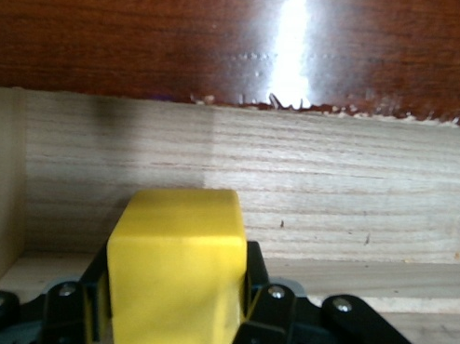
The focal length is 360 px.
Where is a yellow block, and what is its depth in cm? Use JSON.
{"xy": [178, 244], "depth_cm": 12.9}
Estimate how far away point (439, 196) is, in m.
0.23
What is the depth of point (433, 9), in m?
0.12
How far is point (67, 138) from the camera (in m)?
0.20
